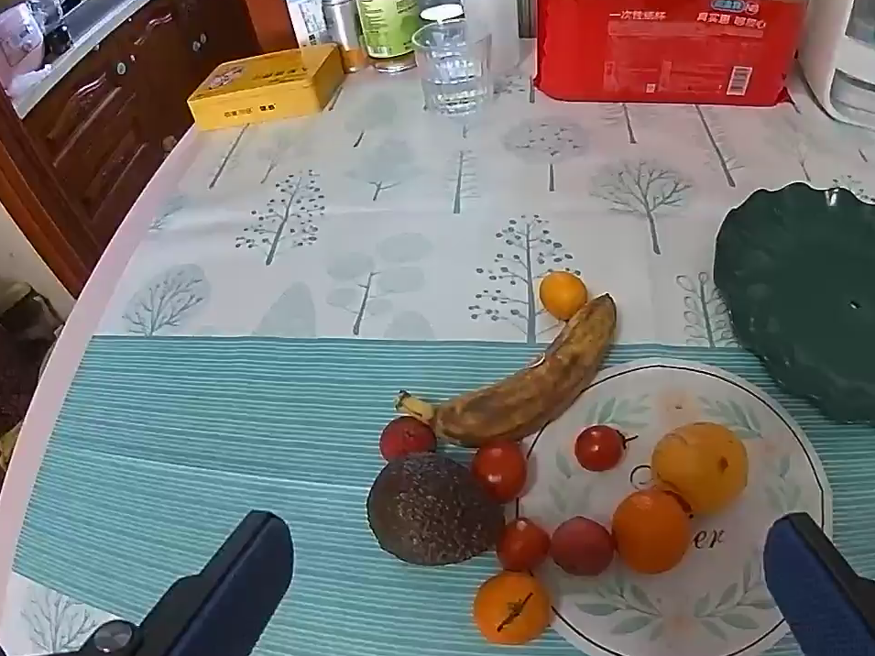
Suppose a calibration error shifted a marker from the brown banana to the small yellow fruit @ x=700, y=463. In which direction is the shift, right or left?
right
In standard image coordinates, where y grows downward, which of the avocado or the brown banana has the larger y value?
the avocado
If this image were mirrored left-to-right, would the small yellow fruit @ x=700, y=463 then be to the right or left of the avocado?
left
